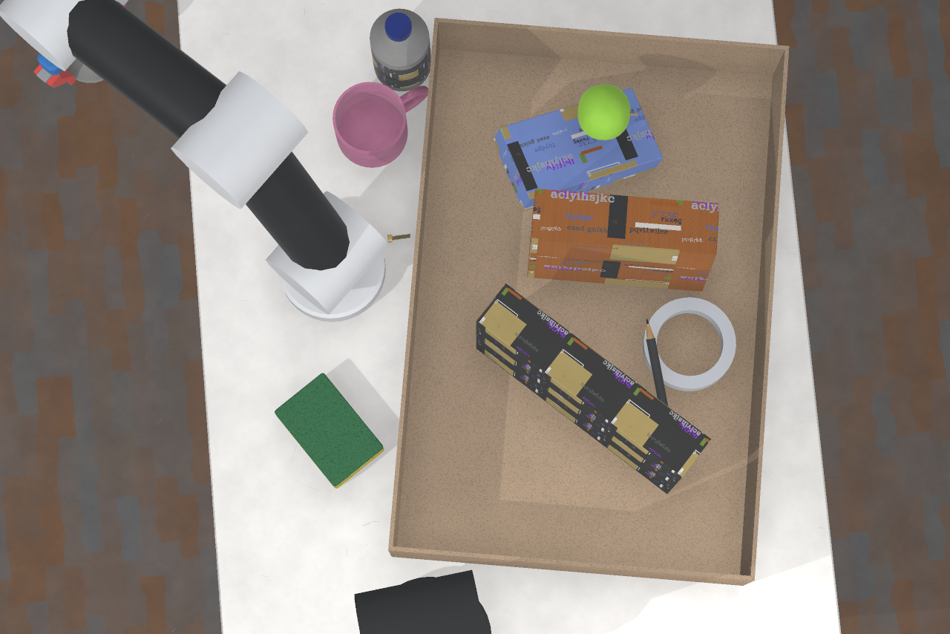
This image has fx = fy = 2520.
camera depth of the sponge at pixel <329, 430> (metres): 2.85
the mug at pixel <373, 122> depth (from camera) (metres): 2.93
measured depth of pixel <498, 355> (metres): 2.82
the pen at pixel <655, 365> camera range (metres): 2.85
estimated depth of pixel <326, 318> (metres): 2.88
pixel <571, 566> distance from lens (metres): 2.77
